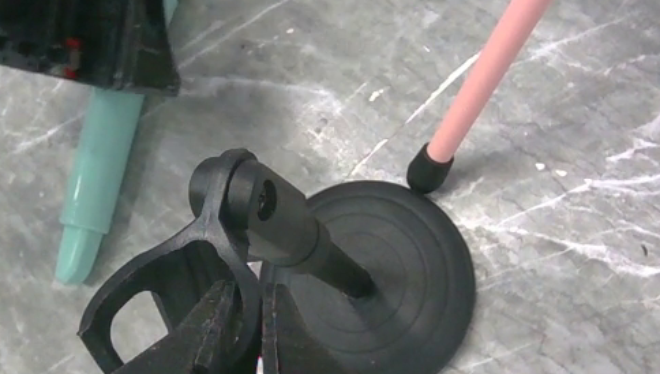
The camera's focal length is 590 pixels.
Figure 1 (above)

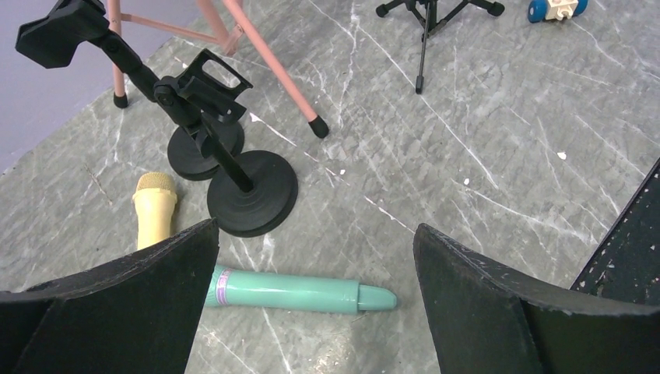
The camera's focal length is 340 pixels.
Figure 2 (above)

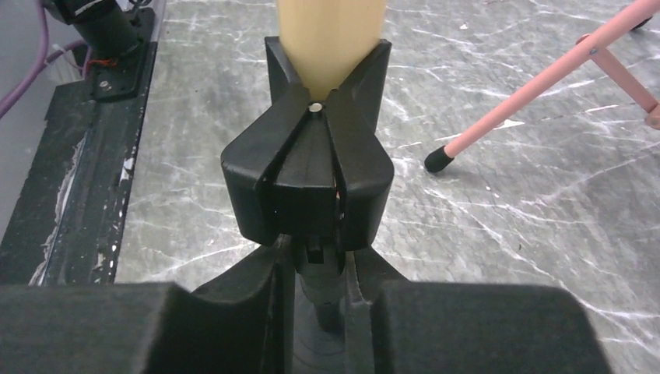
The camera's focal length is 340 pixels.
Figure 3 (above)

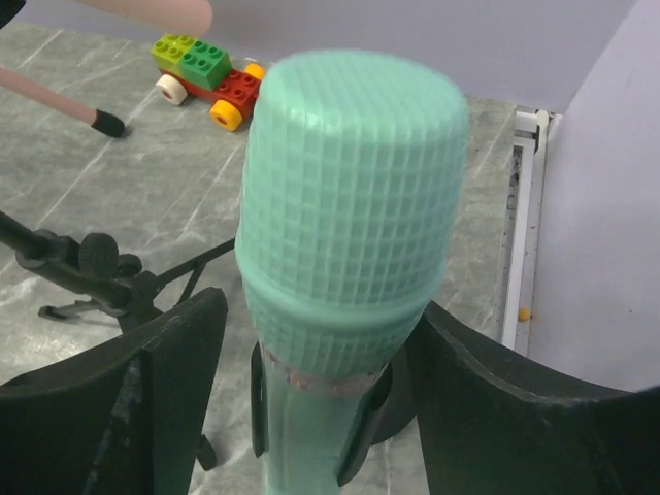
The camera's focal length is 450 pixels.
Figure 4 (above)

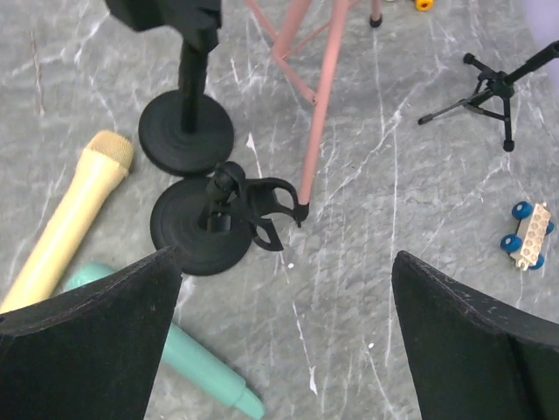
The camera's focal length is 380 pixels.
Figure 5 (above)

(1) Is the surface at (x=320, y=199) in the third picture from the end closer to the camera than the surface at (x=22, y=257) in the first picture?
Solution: yes
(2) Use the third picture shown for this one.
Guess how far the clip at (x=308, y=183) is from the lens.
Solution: 79mm
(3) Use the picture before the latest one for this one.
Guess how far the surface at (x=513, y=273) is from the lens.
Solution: 356mm
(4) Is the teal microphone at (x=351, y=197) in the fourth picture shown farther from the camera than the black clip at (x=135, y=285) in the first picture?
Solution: no
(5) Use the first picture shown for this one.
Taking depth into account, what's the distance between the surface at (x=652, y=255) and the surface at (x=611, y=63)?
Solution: 101mm
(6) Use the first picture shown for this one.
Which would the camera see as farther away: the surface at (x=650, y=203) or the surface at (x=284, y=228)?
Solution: the surface at (x=650, y=203)
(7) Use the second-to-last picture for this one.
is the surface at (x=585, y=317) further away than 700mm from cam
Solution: no
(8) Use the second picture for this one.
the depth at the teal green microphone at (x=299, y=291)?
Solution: 325mm
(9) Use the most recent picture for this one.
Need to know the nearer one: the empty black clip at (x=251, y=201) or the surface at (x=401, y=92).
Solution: the empty black clip at (x=251, y=201)
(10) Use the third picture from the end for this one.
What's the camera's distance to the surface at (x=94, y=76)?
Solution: 450mm
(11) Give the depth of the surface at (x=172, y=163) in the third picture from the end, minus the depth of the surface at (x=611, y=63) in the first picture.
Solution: 51mm
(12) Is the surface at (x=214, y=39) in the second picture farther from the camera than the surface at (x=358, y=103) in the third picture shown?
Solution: yes
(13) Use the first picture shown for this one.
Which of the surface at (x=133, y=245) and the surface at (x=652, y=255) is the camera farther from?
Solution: the surface at (x=133, y=245)
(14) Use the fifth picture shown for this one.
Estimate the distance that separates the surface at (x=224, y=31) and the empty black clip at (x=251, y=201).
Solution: 344mm
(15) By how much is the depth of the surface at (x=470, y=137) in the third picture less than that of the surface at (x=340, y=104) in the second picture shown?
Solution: 161mm
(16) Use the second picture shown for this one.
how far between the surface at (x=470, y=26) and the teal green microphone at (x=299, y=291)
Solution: 434mm
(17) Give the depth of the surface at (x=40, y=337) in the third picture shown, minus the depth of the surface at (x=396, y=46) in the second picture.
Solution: -458mm
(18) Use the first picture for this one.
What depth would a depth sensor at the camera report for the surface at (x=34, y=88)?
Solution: 436mm
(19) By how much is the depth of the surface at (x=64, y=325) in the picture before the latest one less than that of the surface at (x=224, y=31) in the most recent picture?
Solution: 165mm
